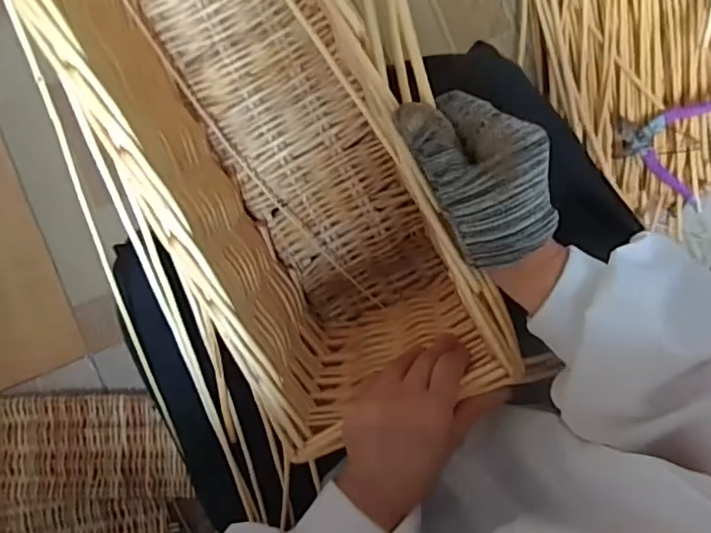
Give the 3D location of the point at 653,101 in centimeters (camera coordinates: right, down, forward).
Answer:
(40.3, -22.1, 81.5)

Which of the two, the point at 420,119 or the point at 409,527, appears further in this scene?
the point at 409,527

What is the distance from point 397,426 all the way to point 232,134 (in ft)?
1.038

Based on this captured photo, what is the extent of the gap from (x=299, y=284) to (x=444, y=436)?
9.71 inches

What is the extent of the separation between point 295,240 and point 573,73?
1.649ft

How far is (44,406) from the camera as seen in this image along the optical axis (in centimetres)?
90.7

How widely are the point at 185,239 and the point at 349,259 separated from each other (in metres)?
0.231

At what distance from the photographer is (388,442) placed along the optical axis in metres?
0.381

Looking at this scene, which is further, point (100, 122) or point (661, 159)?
point (661, 159)

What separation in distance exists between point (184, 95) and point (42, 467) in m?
0.684

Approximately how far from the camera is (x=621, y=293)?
1.051 ft

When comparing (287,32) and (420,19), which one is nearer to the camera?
(287,32)

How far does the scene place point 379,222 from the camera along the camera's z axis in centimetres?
56.5

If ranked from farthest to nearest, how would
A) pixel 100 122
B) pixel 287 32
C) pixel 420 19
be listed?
pixel 420 19 → pixel 287 32 → pixel 100 122

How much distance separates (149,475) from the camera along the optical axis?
2.858 feet

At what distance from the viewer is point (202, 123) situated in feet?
1.721

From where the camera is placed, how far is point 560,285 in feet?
1.118

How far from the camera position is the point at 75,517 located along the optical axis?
881 millimetres

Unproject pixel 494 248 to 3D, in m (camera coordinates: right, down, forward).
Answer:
(0.079, -0.009, 0.335)

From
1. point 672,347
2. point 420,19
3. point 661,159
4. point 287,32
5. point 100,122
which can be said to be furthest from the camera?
point 420,19

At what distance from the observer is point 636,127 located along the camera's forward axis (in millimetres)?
813

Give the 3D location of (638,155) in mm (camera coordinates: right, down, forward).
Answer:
(384, -148, 812)

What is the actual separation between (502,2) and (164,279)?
732 mm
